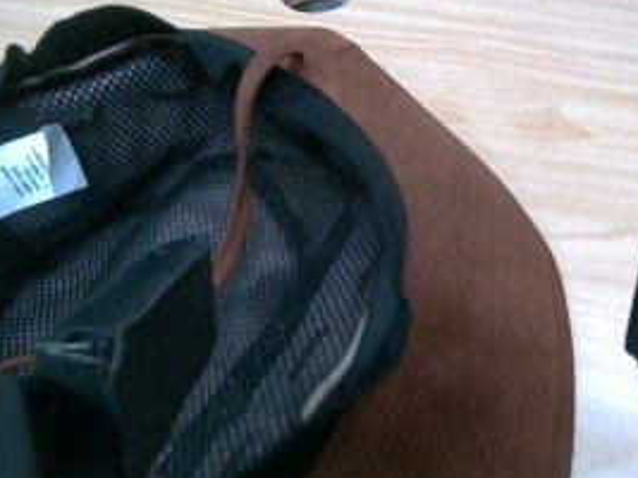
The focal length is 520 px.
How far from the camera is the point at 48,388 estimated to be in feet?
0.21

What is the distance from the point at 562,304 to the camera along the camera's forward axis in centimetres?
21.0

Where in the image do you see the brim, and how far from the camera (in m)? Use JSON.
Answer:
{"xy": [486, 350], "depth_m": 0.195}

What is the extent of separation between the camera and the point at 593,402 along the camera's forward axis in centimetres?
18.8

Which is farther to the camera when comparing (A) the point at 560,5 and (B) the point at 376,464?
(A) the point at 560,5

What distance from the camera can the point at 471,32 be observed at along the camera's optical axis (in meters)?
0.33

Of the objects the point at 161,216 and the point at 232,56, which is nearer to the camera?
the point at 232,56

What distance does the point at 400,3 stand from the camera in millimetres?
357

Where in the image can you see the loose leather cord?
(244, 158)

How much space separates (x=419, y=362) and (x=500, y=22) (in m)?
0.25

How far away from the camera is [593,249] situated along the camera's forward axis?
0.746 ft

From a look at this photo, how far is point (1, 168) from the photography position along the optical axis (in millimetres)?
200

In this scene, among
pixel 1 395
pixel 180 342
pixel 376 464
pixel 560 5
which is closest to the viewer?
pixel 1 395

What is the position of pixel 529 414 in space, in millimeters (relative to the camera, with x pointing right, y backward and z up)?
(77, -183, -64)

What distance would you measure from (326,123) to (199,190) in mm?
81

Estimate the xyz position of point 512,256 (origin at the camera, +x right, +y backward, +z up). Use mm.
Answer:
(84, -217, -8)

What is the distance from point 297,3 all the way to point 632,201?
0.842 ft

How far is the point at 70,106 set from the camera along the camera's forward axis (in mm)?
200

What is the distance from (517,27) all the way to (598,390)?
0.24 m
